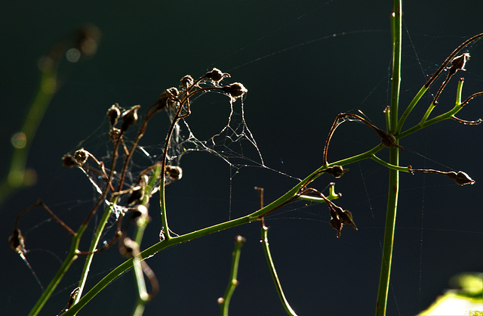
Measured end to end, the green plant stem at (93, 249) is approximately 3.0 cm.
